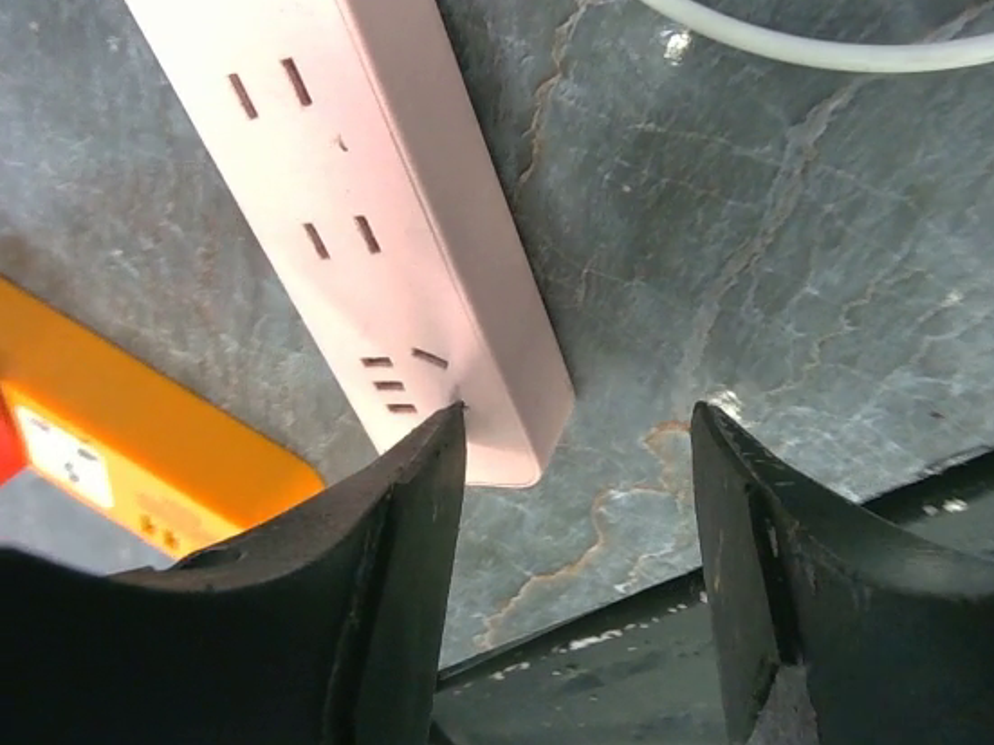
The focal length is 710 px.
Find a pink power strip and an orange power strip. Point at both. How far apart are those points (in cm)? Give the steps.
Pink power strip: pixel (291, 22), depth: about 10.9 cm
Orange power strip: pixel (150, 455), depth: about 22.1 cm
Offset in the image plane: about 12.6 cm
Depth offset = 22.1 - 10.9 = 11.2 cm
Straight-line distance = sqrt(offset in the image plane^2 + depth offset^2) = sqrt(12.6^2 + 11.2^2) = 16.9 cm
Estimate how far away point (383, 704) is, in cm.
8.7
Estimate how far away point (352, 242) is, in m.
0.132
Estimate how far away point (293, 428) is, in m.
0.230
